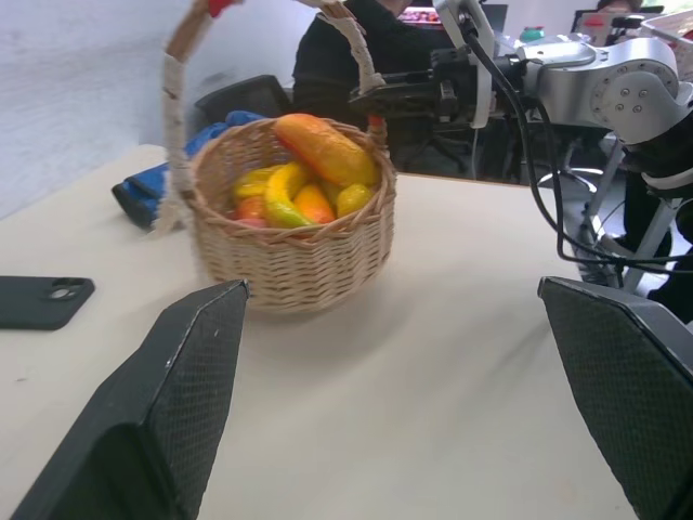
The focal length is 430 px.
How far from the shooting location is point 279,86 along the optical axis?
1.002 meters

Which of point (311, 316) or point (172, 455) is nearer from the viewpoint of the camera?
point (172, 455)

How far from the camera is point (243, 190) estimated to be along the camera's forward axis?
427mm

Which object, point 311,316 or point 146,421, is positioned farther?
point 311,316

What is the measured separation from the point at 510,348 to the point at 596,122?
0.203 m

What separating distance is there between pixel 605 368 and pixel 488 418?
0.281m

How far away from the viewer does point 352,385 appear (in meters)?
0.356

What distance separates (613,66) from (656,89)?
0.034m

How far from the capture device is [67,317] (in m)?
0.426

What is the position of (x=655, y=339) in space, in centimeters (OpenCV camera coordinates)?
(4.9, 1.3, 6.7)

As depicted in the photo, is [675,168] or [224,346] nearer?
[224,346]

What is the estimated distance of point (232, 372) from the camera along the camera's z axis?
8.7 cm

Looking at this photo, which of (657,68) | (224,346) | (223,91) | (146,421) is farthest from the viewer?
(223,91)

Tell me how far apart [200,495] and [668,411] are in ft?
0.242

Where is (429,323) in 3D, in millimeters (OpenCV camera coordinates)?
(82, 62, 420)

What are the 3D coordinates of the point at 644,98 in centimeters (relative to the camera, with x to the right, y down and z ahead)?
(21.6, -11.8, 30.5)

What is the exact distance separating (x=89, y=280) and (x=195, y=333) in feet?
1.561

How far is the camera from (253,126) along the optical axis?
442 millimetres

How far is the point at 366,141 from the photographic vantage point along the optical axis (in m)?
0.399

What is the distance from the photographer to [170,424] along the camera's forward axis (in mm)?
61

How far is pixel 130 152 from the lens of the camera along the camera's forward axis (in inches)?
32.11

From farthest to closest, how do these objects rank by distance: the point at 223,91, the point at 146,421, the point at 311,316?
the point at 223,91
the point at 311,316
the point at 146,421

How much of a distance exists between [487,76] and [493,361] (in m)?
0.238
